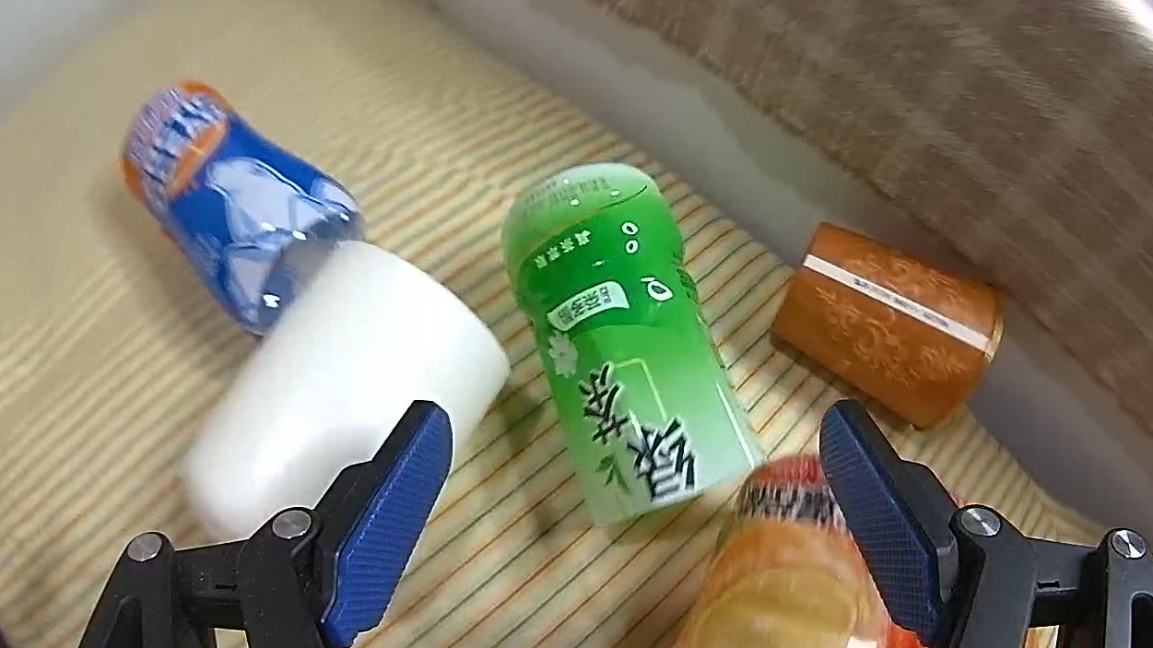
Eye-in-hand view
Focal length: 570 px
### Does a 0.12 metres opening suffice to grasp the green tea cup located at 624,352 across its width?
yep

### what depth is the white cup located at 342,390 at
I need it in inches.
5.0

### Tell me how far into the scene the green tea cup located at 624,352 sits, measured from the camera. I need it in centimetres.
16.5

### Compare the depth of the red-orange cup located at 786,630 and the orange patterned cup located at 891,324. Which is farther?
orange patterned cup

